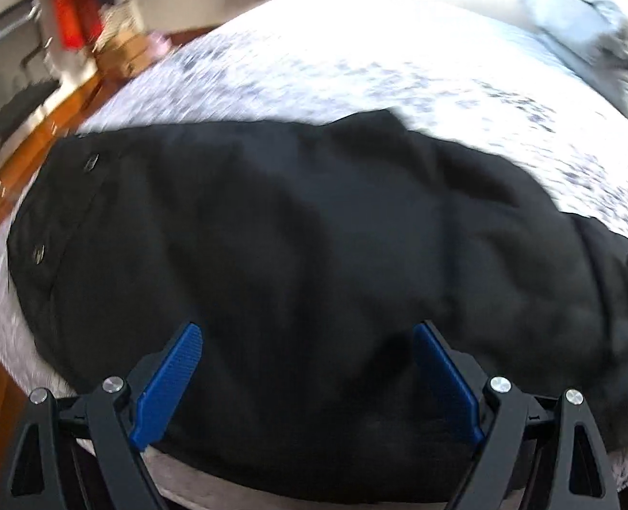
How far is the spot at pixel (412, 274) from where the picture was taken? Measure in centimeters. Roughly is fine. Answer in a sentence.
From the viewpoint of this photo, the spot at pixel (412, 274) is 13 cm away.
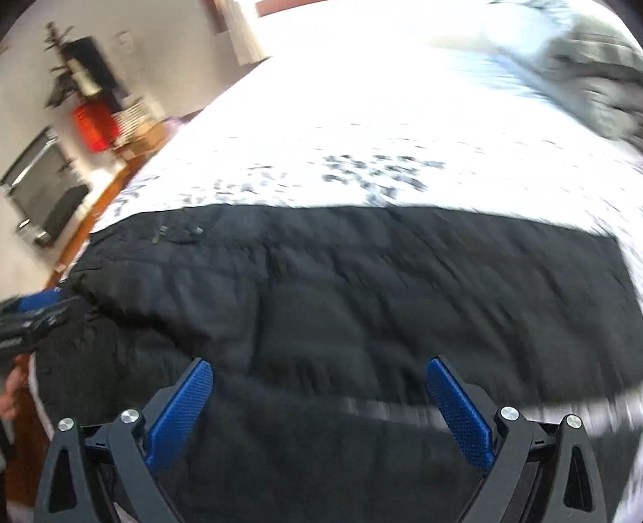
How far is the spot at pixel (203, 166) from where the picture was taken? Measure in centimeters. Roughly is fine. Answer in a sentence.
From the viewpoint of this photo, the spot at pixel (203, 166) is 45 cm away.
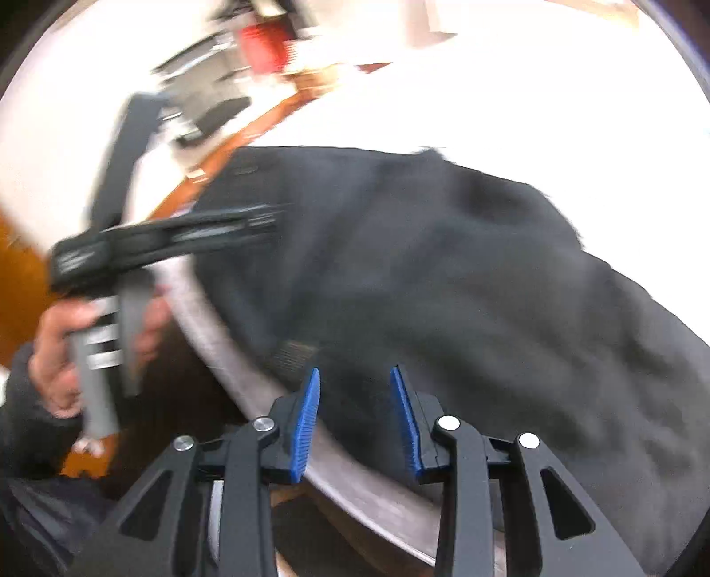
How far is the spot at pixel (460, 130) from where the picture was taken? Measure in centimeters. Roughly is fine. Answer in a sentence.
From the viewpoint of this photo, the spot at pixel (460, 130) is 31 cm away.
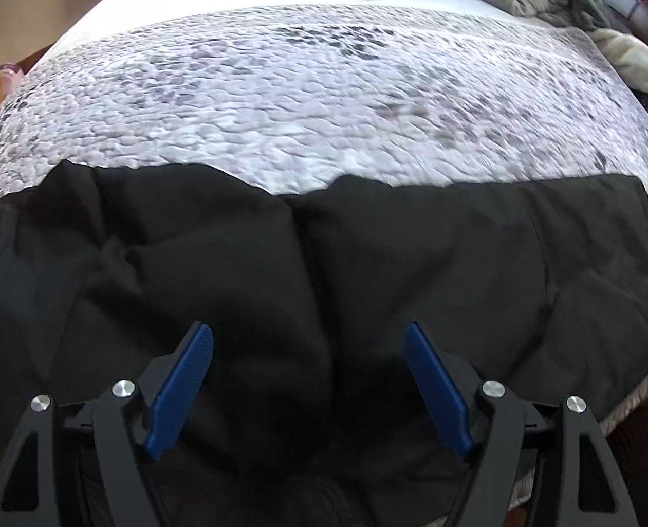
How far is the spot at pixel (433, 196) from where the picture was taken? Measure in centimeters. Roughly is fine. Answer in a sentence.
From the viewpoint of this photo, the spot at pixel (433, 196) is 19 cm away.
